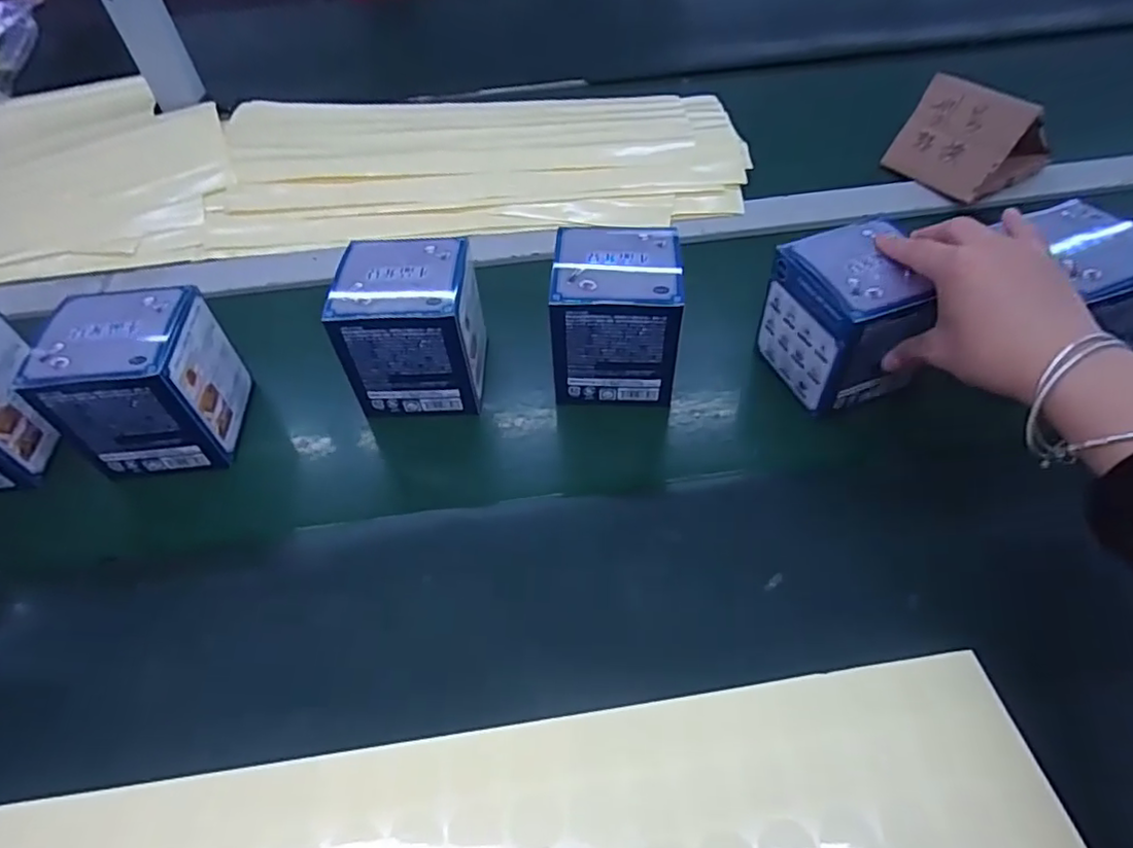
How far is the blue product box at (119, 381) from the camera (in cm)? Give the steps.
Edge pixels: (15, 381), (253, 382)
Actual size ≈ 15.3 cm
Size in pixels = √((253 - 15)² + (382 - 381)²) = 238 px
Focal length ≈ 640 px
Depth = focal length · actual size / size in pixels = 640 · 15.3 / 238 = 41.1 cm
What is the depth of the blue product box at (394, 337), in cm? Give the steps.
Edge pixels: (404, 240), (404, 415)
Actual size ≈ 11.9 cm
Size in pixels = 415 - 240 = 175 px
Depth = focal length · actual size / size in pixels = 640 · 11.9 / 175 = 43.5 cm
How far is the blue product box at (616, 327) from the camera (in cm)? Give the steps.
Edge pixels: (616, 227), (616, 404)
Actual size ≈ 11.8 cm
Size in pixels = 404 - 227 = 177 px
Depth = focal length · actual size / size in pixels = 640 · 11.8 / 177 = 42.7 cm
